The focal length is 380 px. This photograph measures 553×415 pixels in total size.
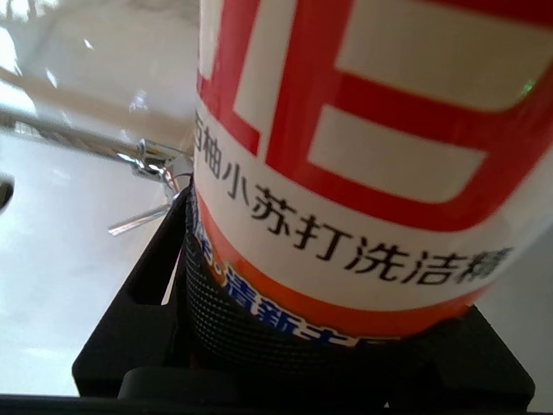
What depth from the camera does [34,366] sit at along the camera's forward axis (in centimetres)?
62.3

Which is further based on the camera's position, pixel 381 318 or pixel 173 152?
pixel 173 152

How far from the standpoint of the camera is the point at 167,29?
0.42 metres

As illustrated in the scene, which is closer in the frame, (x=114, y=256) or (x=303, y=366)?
(x=303, y=366)

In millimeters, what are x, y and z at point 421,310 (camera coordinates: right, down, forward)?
(24, 18, 65)

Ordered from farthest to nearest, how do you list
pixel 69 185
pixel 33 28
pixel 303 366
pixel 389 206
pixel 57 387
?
pixel 57 387 > pixel 69 185 > pixel 33 28 > pixel 303 366 > pixel 389 206

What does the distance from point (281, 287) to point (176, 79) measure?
44.3 cm

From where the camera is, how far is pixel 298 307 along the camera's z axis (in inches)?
2.53

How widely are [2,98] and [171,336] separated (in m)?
0.45

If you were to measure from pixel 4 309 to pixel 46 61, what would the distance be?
15.15 inches

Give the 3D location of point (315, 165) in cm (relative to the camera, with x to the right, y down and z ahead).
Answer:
(0.5, -0.6, 5.0)

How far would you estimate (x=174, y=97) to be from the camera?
464 millimetres

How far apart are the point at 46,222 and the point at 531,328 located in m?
0.58

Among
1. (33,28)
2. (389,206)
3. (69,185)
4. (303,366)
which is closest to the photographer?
(389,206)

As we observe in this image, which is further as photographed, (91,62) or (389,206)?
(91,62)

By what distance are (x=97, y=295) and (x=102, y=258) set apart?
0.08 m

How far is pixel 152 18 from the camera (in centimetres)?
40.5

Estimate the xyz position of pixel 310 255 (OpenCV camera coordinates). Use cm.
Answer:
(0.5, 0.7, 5.7)

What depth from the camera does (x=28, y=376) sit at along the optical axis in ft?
2.07

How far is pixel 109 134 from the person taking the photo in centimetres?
45.6

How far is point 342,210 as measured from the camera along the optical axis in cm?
5.2

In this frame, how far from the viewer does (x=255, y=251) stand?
0.06 meters
